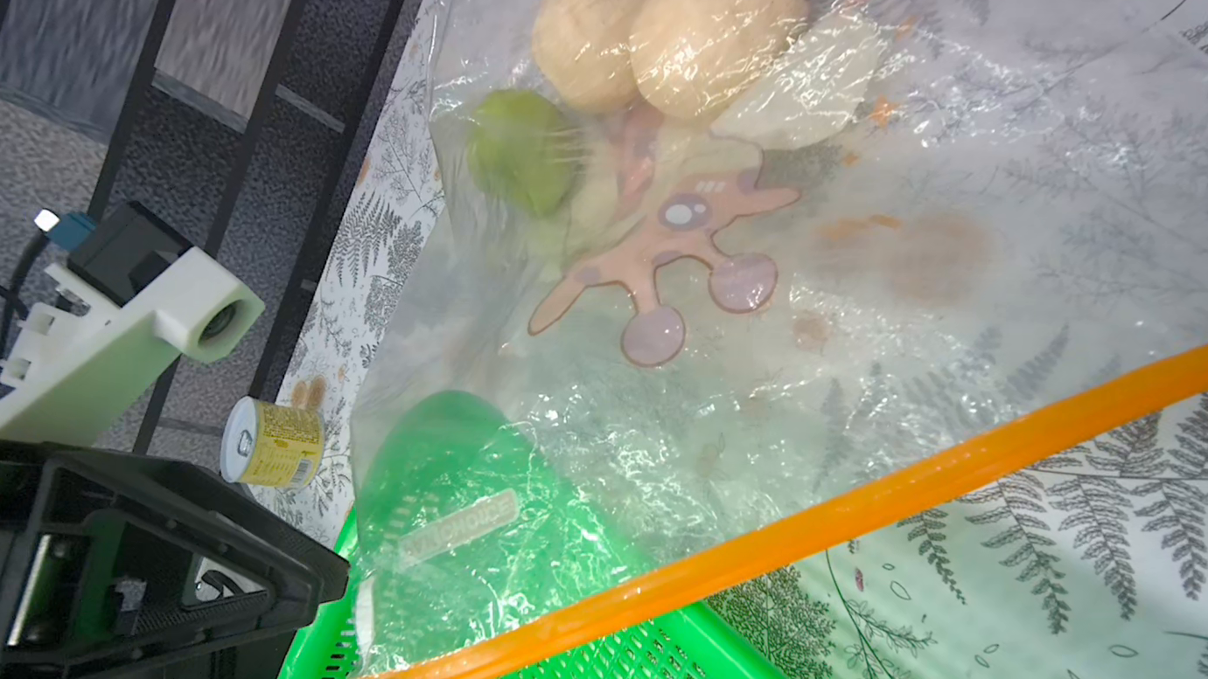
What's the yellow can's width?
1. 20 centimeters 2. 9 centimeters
2
